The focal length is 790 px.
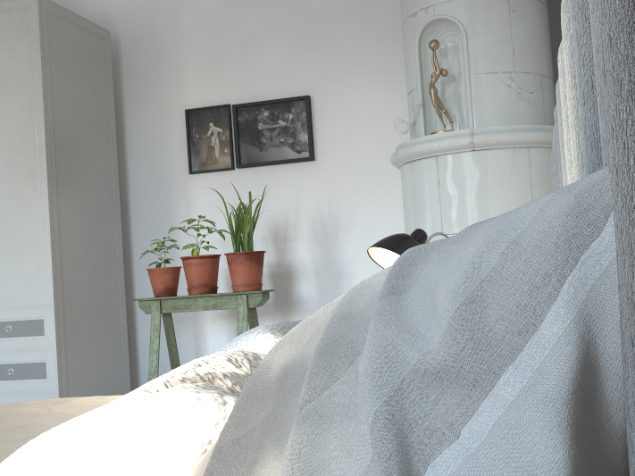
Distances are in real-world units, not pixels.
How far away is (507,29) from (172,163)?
1945 mm

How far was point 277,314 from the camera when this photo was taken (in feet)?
13.3

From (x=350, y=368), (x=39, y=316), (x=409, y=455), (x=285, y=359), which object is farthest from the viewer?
(x=39, y=316)

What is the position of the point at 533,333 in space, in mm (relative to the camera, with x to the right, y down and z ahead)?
(101, 45, 367)

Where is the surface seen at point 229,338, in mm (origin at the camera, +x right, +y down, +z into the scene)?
(-451, 517, 4115)

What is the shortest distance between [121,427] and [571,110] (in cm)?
47

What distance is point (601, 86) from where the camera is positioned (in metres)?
0.35

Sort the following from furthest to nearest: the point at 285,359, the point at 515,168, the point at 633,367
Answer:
the point at 515,168
the point at 285,359
the point at 633,367

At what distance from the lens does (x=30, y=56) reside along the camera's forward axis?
11.9 ft

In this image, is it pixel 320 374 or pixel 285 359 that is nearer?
pixel 320 374

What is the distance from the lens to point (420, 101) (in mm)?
3228

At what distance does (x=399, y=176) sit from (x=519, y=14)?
3.46 feet

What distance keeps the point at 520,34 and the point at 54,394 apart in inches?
98.4

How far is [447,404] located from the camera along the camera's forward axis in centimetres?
39

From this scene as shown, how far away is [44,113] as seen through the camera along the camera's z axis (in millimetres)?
3593

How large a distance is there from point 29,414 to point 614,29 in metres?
1.37

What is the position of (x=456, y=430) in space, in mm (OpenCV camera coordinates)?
(69, 95, 387)

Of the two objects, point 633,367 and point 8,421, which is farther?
point 8,421

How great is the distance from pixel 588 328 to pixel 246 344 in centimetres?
92

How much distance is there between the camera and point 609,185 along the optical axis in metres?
0.35

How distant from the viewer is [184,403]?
0.68 m

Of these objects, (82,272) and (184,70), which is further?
(184,70)

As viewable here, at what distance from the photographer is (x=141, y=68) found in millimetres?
4296
